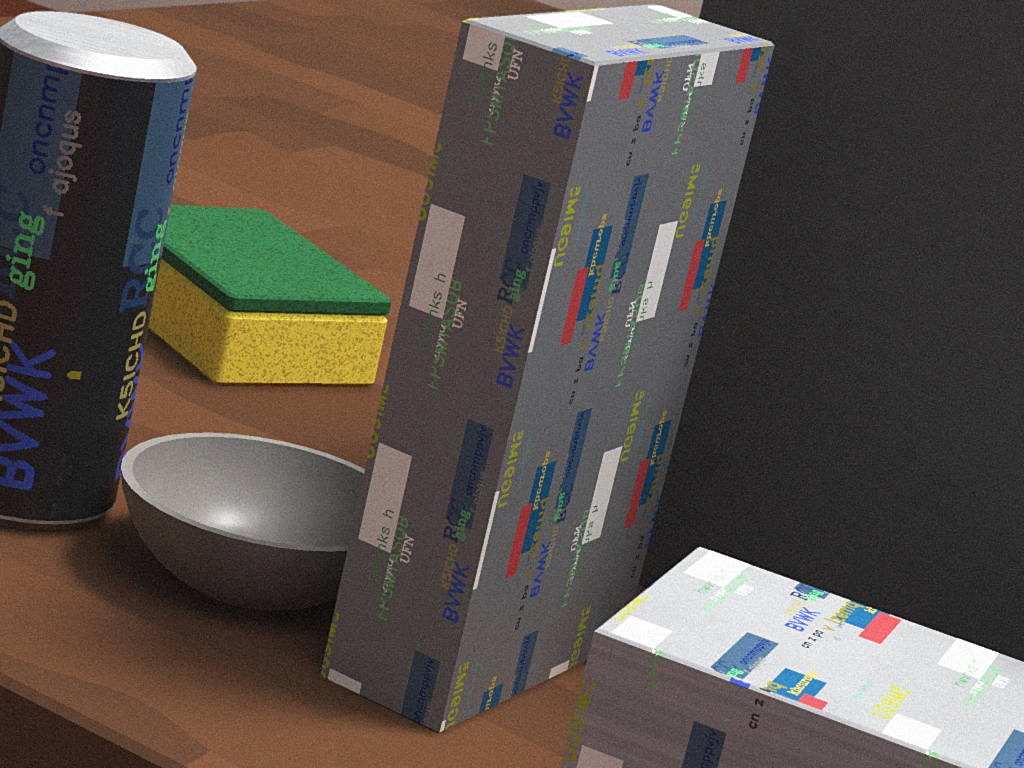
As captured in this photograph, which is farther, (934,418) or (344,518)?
(344,518)

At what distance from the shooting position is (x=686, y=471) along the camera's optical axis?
78.6cm

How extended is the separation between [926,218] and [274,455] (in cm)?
19.5

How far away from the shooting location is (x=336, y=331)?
903 mm

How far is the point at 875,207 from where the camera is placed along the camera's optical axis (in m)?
0.723

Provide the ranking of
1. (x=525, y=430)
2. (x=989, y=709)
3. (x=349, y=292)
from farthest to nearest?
1. (x=349, y=292)
2. (x=525, y=430)
3. (x=989, y=709)

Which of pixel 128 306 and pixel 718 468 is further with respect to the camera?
pixel 718 468

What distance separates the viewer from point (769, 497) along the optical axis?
2.485 ft

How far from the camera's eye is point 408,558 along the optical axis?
0.673 meters

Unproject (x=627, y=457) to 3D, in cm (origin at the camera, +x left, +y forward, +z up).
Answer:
(-3.0, 71.6, -1.9)

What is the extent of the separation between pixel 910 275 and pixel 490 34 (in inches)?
5.64

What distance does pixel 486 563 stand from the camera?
66.6 cm

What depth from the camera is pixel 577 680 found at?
0.727 meters

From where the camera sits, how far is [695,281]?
2.343ft

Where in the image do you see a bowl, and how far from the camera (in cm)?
(246,505), 76.4 cm

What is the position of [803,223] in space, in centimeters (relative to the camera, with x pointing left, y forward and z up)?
(-8.0, 74.5, 4.4)

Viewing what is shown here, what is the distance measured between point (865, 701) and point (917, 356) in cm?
15.4

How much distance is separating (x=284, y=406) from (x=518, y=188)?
0.261 meters

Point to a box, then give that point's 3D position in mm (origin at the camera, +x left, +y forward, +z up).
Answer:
(541, 350), at (-7, 651, 8)
